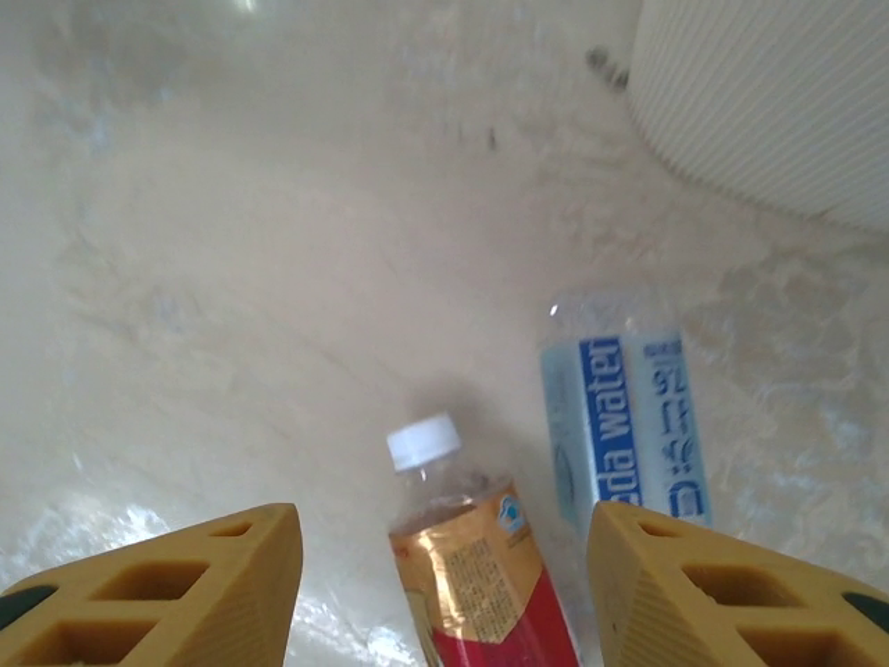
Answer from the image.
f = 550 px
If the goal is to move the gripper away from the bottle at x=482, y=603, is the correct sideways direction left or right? left
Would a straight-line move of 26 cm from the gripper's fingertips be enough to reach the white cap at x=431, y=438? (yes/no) yes
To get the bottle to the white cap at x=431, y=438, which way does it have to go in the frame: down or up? up
